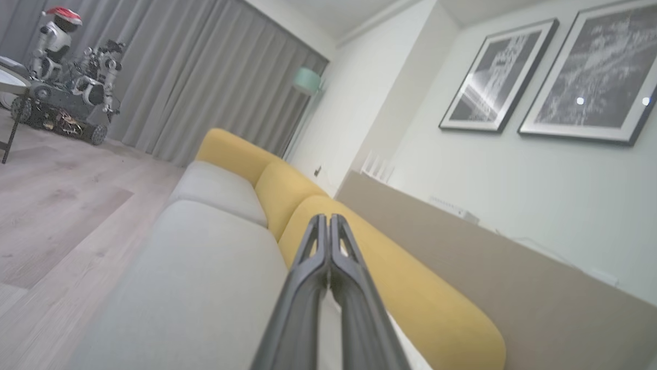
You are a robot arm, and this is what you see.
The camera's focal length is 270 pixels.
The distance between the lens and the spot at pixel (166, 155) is 3.14 m.
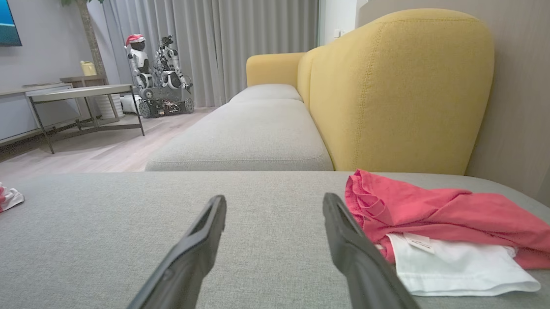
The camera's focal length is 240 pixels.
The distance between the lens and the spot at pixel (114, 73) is 3.56 m.
